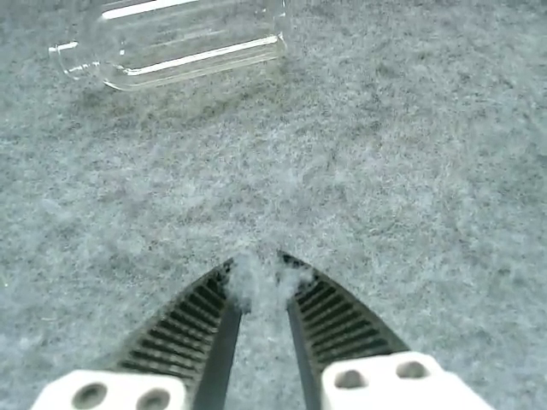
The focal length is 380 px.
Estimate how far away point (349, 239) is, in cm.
17.3
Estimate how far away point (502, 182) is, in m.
0.18
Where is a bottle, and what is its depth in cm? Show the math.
Position in the image: (135, 44)
Endpoints: (57, 45), (285, 45)
Size in pixels = 285 - 57 = 228 px
Actual size ≈ 12.9 cm
Depth = focal length × actual size / size in pixels = 380 × 12.9 / 228 = 21.5 cm
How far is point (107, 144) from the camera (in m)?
0.19
